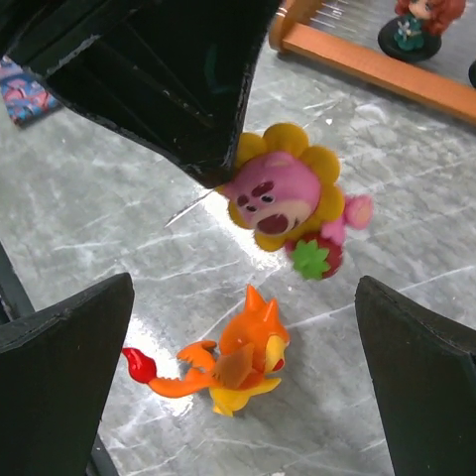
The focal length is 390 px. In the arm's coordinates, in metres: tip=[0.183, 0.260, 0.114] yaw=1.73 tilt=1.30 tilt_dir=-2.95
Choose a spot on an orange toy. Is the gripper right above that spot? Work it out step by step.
Orange toy: pixel (233, 366)
Spot straight below the gripper: (260, 323)
Offset right in the picture: about -0.011 m
Offset up in the picture: about -0.025 m
Picture right, in the arm's axes = (cos(yaw), sin(yaw)) = (cos(1.73), sin(1.73)) = (-0.159, 0.987)
Picture up, in the arm's axes = (-sin(yaw), cos(yaw)) = (-0.987, -0.159)
Move = offset right * picture right + offset up * picture up = -0.011 * (-0.159, 0.987) + (-0.025) * (-0.987, -0.159) = (0.026, -0.007) m
Goal = tip + move = (0.183, 0.260) + (0.026, -0.007) = (0.209, 0.253) m
Distance to move = sqrt(0.026^2 + (-0.007)^2) = 0.027 m
Lined up (within 0.02 m)? 0.027 >= 0.02, so no
